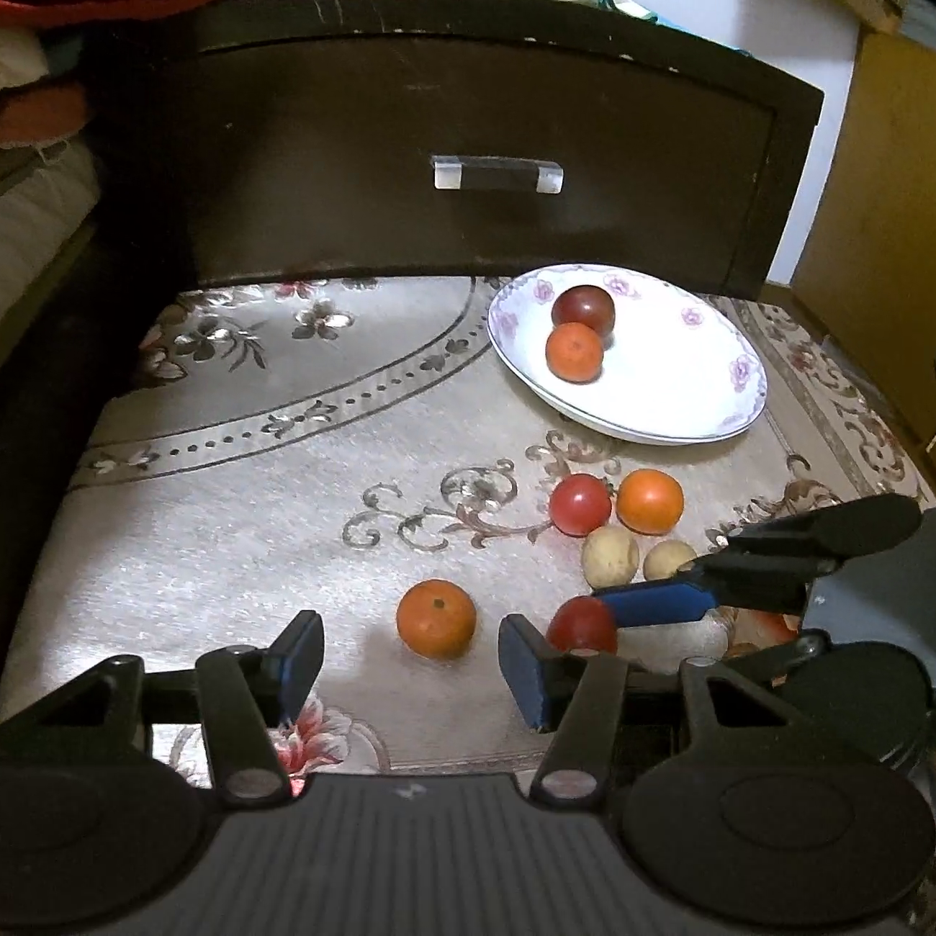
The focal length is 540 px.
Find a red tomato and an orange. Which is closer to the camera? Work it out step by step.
Red tomato: at (579, 502), depth ≈ 23.3 cm
Orange: at (435, 612), depth ≈ 19.5 cm
Depths: 19.5 < 23.3
Closer: orange
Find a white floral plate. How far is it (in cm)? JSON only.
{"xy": [683, 378], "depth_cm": 31.2}
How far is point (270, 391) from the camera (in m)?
0.306
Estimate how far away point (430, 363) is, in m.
0.325
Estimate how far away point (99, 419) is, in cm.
28.8
